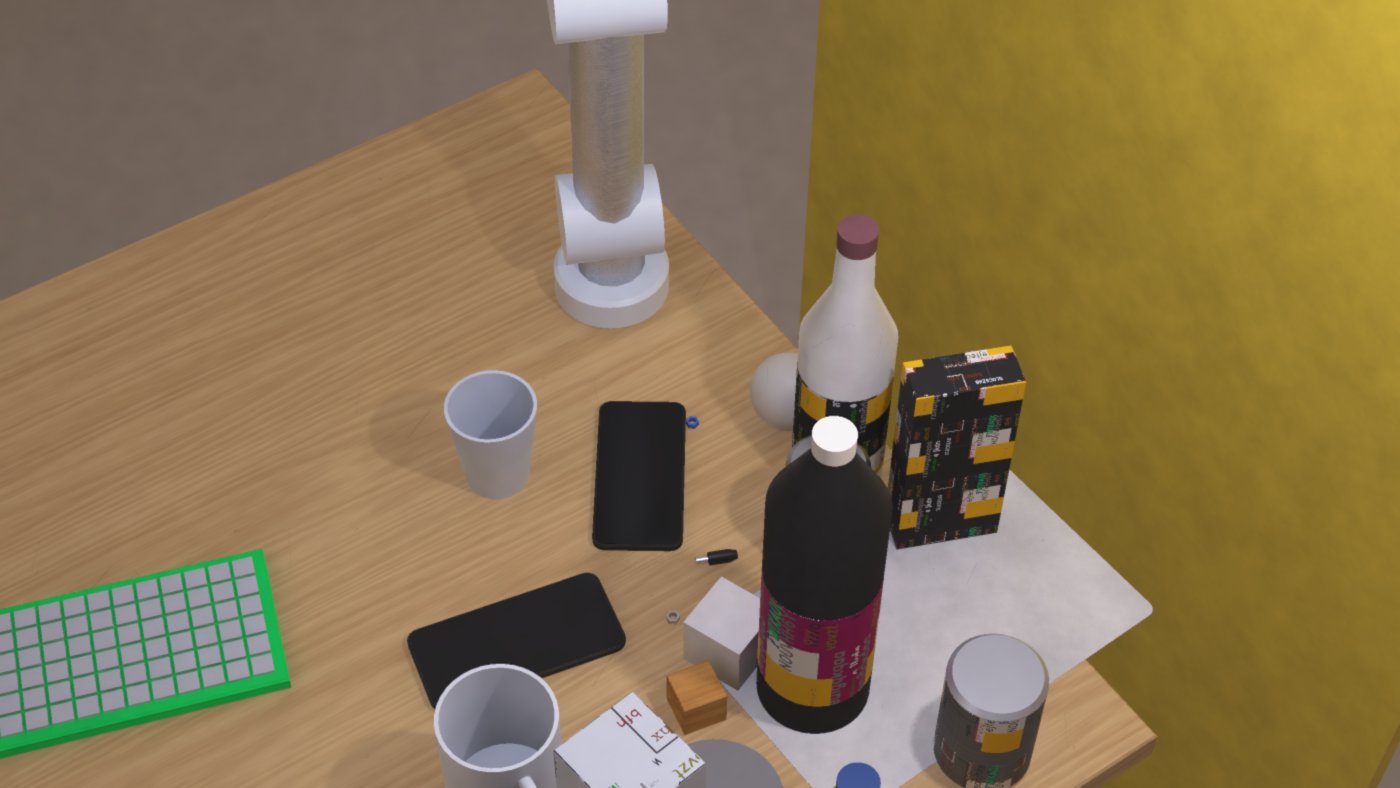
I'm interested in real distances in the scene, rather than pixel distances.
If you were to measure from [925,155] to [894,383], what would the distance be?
0.383 meters

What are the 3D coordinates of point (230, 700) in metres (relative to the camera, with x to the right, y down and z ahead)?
(-0.360, 0.235, 1.629)

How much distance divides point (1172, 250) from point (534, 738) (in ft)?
2.532

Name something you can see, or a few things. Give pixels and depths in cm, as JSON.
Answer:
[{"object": "phone", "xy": [521, 634], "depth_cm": 166.4}, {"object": "plug", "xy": [718, 557], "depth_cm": 171.0}]

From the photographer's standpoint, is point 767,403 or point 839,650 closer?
point 839,650

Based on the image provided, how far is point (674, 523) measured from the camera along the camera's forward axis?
173.4 cm

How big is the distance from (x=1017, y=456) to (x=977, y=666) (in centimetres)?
87.0

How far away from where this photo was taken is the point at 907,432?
1.624 meters

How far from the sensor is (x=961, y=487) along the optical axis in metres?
1.679

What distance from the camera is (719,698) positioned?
1597 millimetres

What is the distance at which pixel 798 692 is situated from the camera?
5.172 ft

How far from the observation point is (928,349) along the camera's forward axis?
244.3 centimetres

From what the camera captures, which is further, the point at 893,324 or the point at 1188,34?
the point at 1188,34

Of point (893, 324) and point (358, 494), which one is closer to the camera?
point (893, 324)

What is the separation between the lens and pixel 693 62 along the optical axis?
3394 millimetres

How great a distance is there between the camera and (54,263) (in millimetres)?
3106

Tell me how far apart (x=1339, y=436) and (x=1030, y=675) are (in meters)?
0.498

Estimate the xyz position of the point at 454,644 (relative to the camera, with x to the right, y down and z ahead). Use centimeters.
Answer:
(-19.2, 19.6, 165.8)
